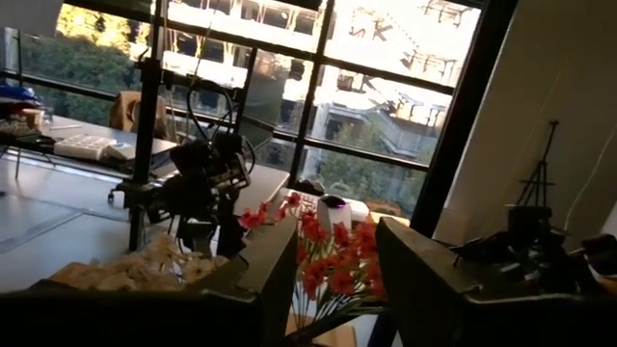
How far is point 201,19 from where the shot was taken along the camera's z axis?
3114mm

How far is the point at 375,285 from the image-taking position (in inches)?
16.74

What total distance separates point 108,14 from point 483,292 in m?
3.98

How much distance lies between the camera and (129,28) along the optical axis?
3.10 meters

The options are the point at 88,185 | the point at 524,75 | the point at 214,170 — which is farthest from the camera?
the point at 88,185

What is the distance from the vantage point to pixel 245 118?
0.98m

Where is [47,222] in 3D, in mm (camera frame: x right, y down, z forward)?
(-2224, 384, 2605)

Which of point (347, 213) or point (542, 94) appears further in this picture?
point (542, 94)

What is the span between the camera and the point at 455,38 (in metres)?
3.21

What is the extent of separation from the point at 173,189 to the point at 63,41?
3.73 meters

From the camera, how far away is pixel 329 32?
3.15m

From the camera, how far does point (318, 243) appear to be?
48.0cm

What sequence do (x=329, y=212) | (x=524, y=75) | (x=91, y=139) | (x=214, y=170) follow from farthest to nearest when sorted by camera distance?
(x=524, y=75) → (x=91, y=139) → (x=329, y=212) → (x=214, y=170)

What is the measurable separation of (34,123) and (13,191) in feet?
4.64

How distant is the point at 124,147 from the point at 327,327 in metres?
1.94

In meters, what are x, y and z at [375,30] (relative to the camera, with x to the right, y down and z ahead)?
(0.650, -1.485, 3.156)

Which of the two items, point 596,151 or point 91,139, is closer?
point 91,139

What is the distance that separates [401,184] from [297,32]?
80.23 inches

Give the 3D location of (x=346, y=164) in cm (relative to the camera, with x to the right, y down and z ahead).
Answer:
(40.1, -14.1, 358.0)

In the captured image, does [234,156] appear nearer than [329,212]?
Yes

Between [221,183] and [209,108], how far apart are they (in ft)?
9.82

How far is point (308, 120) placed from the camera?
3.42 metres

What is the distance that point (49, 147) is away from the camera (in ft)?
5.93
